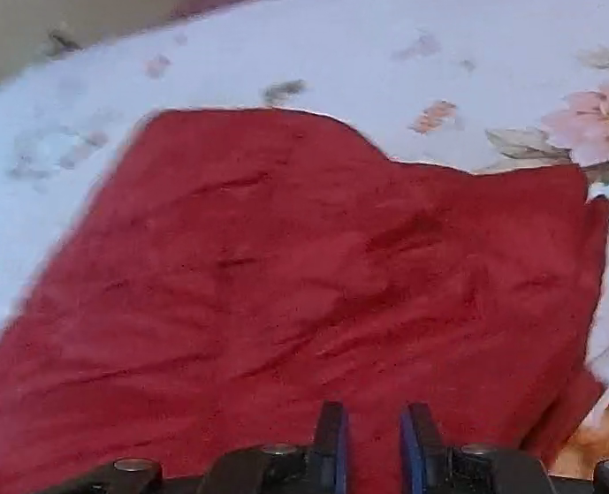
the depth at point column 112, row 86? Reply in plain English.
Close to 68.7 cm.
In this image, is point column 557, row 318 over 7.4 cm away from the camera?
yes
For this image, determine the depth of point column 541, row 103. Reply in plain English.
Roughly 40.4 cm from the viewpoint.
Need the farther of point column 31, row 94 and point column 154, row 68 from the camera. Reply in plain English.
Point column 31, row 94 is further.
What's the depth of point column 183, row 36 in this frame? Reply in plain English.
Estimated at 72.2 cm.
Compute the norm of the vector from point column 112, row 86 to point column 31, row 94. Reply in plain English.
Estimated: 18.6 cm.
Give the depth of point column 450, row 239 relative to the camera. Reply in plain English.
That's 22.3 cm.
